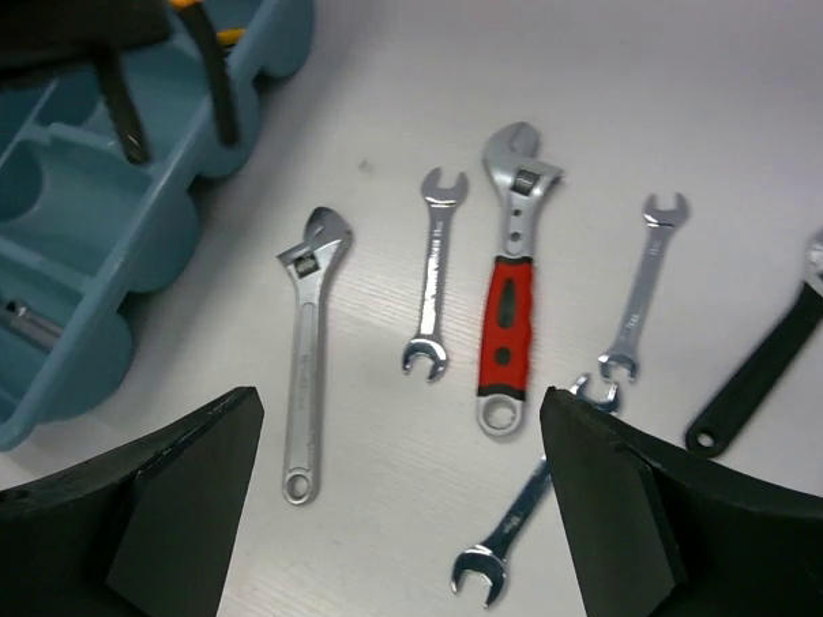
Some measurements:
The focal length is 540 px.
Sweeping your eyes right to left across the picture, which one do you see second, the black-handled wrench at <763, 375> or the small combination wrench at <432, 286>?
the small combination wrench
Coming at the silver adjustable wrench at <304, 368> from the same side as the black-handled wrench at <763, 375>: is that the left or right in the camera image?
right
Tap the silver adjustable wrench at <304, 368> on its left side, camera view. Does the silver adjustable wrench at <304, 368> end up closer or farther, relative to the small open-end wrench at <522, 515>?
closer
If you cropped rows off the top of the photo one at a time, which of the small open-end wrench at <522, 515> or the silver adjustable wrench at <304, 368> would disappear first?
the silver adjustable wrench
